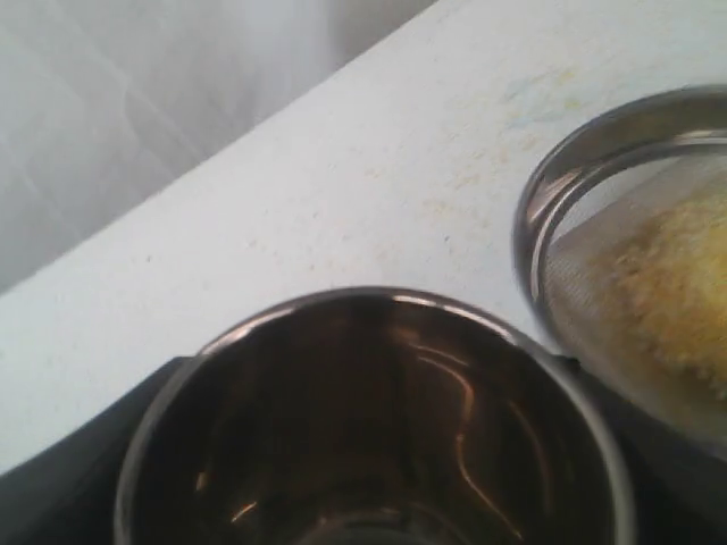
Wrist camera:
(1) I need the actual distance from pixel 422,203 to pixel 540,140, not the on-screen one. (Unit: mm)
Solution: 95
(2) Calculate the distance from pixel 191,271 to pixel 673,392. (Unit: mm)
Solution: 337
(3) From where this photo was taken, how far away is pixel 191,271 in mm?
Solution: 445
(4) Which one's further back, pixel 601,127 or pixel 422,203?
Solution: pixel 422,203
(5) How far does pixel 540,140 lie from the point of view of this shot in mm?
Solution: 402
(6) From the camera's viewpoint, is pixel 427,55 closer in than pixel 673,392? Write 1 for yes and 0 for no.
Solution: 0
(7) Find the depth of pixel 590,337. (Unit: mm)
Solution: 303
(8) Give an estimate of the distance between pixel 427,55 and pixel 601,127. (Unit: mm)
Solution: 230
